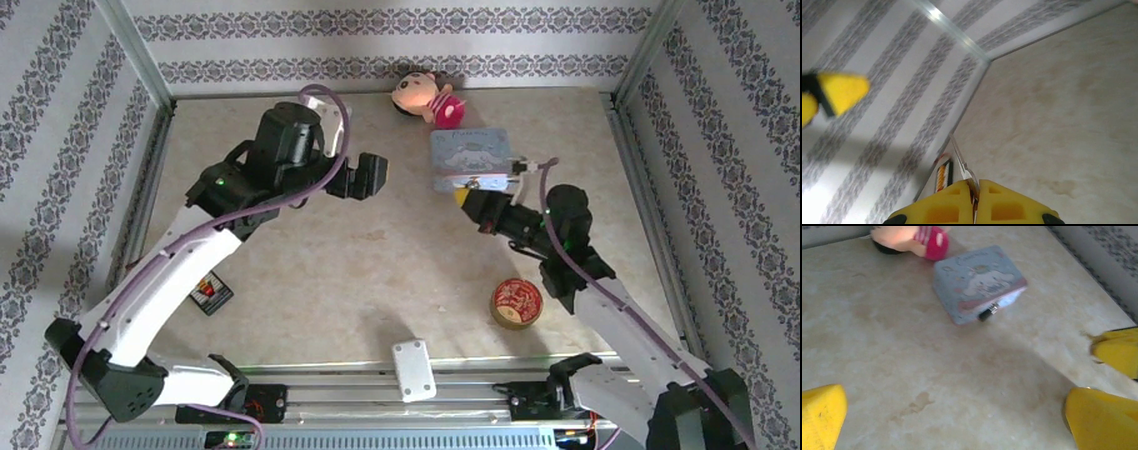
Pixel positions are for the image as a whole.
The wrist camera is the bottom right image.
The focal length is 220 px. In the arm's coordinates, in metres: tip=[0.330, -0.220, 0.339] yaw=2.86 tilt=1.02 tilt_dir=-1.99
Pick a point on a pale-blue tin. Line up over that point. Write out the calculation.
Pale-blue tin: at (975, 284)
Going straight down, the gripper lands at: (912, 436)
Error right in the image ≈ 0.094 m
Error up in the image ≈ 0.273 m
Image right, in the arm's axes = (cos(yaw), sin(yaw)) = (cos(2.86), sin(2.86)) = (-0.961, 0.278)
Image up, in the arm's axes = (-sin(yaw), cos(yaw)) = (-0.278, -0.961)
Move = error right × image right + error up × image up = 0.094 × (-0.961, 0.278) + 0.273 × (-0.278, -0.961) = (-0.166, -0.236) m
Target = tip + move = (0.330, -0.220) + (-0.166, -0.236) = (0.164, -0.456) m
Distance to move = √((-0.166)² + (-0.236)²) = 0.289 m
Lined up already (within 0.02 m)? 0.289 ≥ 0.02, so no
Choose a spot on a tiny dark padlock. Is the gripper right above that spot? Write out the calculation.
Tiny dark padlock: at (987, 313)
Going straight down, the gripper lands at: (912, 436)
Error right in the image ≈ 0.132 m
Error up in the image ≈ 0.233 m
Image right, in the arm's axes = (cos(yaw), sin(yaw)) = (cos(2.86), sin(2.86)) = (-0.961, 0.278)
Image up, in the arm's axes = (-sin(yaw), cos(yaw)) = (-0.278, -0.961)
Move = error right × image right + error up × image up = 0.132 × (-0.961, 0.278) + 0.233 × (-0.278, -0.961) = (-0.192, -0.187) m
Target = tip + move = (0.330, -0.220) + (-0.192, -0.187) = (0.138, -0.407) m
Distance to move = √((-0.192)² + (-0.187)²) = 0.268 m
Lined up (within 0.02 m)? 0.268 ≥ 0.02, so no
